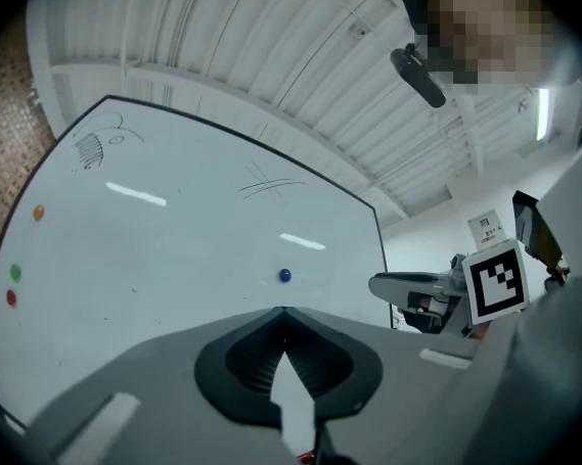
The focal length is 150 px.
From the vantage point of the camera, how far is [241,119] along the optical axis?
137.0cm

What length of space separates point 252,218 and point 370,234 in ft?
1.729

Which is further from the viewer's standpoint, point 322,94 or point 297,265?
point 322,94

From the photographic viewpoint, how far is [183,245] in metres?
0.247

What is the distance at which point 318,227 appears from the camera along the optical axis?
0.461m

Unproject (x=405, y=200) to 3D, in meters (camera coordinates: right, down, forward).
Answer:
(2.219, -0.617, 2.596)

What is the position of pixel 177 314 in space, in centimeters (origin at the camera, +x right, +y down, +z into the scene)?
(-18.8, 13.7, 20.2)

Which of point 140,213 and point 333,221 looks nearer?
point 140,213

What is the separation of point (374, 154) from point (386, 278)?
2.202 meters

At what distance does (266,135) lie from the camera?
1583 mm

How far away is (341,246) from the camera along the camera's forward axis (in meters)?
0.489

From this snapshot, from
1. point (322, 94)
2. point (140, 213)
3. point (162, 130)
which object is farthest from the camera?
point (322, 94)

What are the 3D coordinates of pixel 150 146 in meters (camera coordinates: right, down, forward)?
(-0.326, -0.204, 0.256)

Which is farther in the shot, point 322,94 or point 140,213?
point 322,94

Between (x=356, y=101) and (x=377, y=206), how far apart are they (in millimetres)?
2086

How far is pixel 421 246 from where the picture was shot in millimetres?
2582

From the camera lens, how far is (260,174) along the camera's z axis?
1.338ft

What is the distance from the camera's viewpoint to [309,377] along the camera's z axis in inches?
2.94

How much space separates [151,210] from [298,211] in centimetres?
35.1

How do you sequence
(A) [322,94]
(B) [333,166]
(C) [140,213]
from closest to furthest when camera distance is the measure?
(C) [140,213] → (A) [322,94] → (B) [333,166]

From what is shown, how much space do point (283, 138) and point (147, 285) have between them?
1.862 meters

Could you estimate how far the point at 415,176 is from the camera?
6.578ft

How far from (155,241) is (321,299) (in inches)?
15.25
